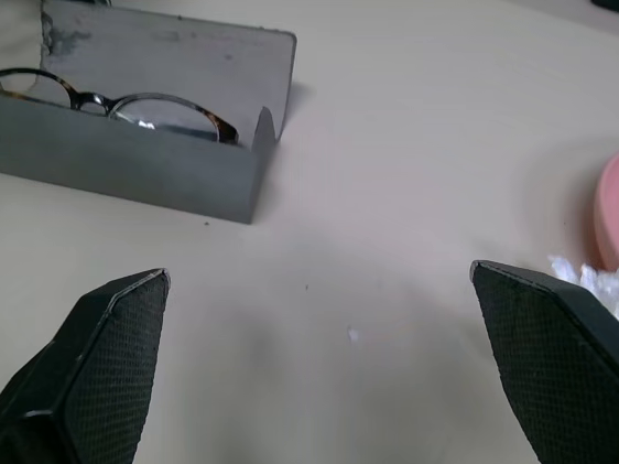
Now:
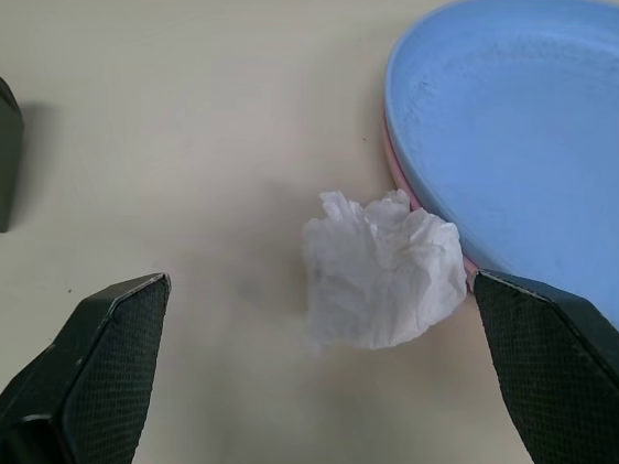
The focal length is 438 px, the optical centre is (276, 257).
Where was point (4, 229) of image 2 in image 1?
[252, 225]
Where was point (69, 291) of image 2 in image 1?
[306, 288]
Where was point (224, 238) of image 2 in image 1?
[434, 274]
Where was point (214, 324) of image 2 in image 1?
[428, 342]
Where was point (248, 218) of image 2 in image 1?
[456, 263]
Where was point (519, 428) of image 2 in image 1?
on the gripper
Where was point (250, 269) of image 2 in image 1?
[459, 305]
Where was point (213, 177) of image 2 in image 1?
[424, 222]
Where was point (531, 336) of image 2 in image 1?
on the gripper
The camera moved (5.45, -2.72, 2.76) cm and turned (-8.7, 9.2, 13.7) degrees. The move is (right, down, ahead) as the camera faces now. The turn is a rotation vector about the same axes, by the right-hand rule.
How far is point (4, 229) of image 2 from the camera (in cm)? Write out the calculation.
Match in image 1: (252, 225)
Lens distortion: small
Without the rotation = (252, 225) rotated by (8.7, -9.2, -13.7) degrees = (164, 171)
Parallax in x = 164 - 4 = 160 px
Pixels from centre = 164 - 276 = -112 px
Depth = (focal length · move right - pixels from centre · move ahead) / parallax = (438 · 5.45 - (-112) · 2.76) / 160 = (2387.1 - (-309.12)) / 160 = 2696.22 / 160 = 16.9 cm
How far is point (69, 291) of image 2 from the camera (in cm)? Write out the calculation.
Match in image 1: (306, 288)
Lens distortion: small
Without the rotation = (306, 288) rotated by (8.7, -9.2, -13.7) degrees = (235, 222)
Parallax in x = 235 - 69 = 166 px
Pixels from centre = 235 - 276 = -41 px
Depth = (focal length · move right - pixels from centre · move ahead) / parallax = (438 · 5.45 - (-41) · 2.76) / 166 = (2387.1 - (-113.16)) / 166 = 2500.26 / 166 = 15.1 cm
